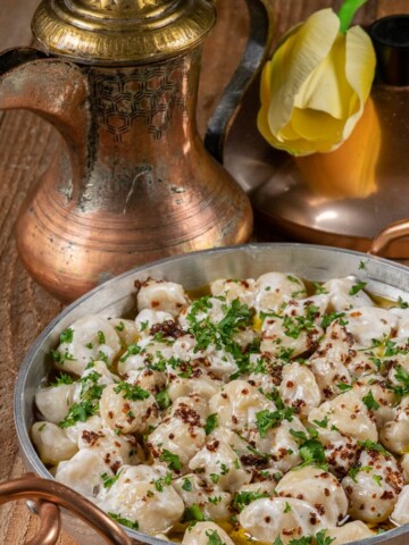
length estimate for the tulip petal at (x=299, y=64) ... 0.056 m
the yellow tulip - width ... 0.046 m
the yellow tulip range from camera ... 0.795 m
Euclidean the tulip petal at (x=299, y=64)–the yellow tulip at (x=316, y=85) ... 0.012 m
